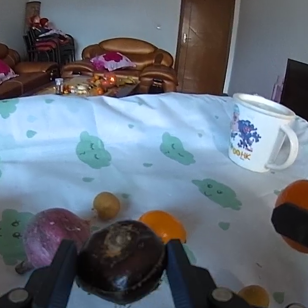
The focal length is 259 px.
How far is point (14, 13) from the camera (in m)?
3.261
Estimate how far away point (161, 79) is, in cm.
309.0
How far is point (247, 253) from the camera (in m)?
0.207
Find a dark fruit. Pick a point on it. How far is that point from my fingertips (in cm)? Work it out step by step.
Where the fingertips would meet: pixel (119, 248), depth ≈ 13.1 cm
Dark fruit: pixel (122, 262), depth ≈ 10.7 cm
Ahead = object depth − fingertip depth = 10.7 − 13.1 = -2.4 cm
Right of the fingertips ≈ 0.1 cm
Down from the fingertips ≈ 0.0 cm
Total distance = √(ahead² + right² + down²) = √((-2.4)² + 0.1² + 0.0²) = 2.4 cm
